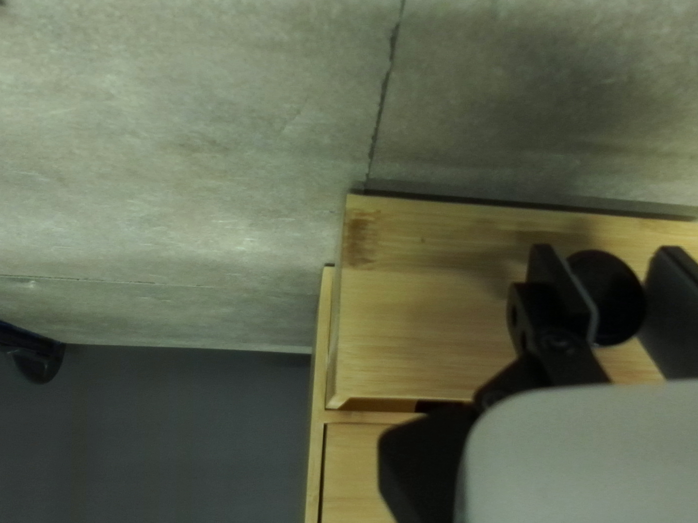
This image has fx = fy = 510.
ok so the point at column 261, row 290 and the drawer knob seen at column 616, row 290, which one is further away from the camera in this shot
The point at column 261, row 290.
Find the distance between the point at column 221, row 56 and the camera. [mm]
Around 135 mm.
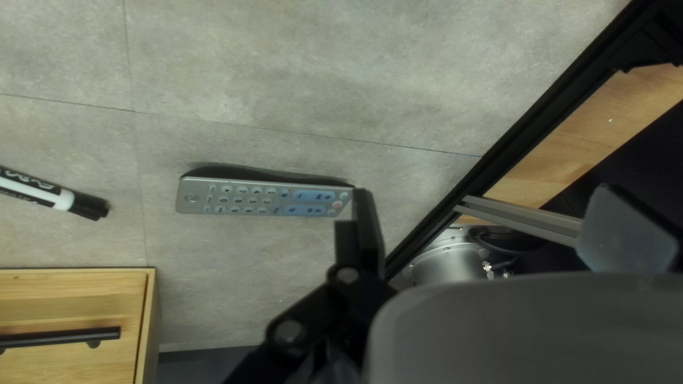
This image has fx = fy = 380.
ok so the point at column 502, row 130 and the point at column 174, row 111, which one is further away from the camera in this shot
The point at column 502, row 130.
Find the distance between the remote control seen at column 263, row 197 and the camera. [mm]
Around 323 mm.
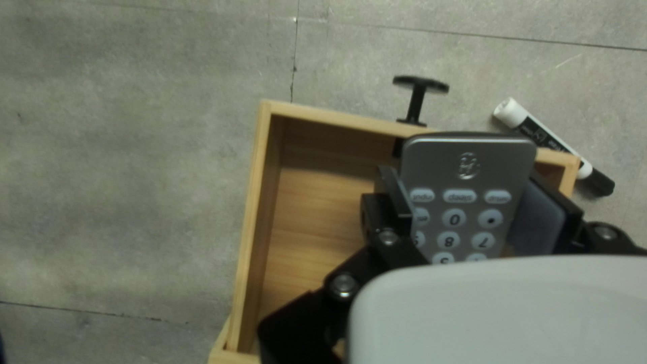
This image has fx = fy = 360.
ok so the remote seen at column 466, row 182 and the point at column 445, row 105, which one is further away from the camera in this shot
The point at column 445, row 105.
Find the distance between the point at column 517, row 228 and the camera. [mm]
Around 149 mm.
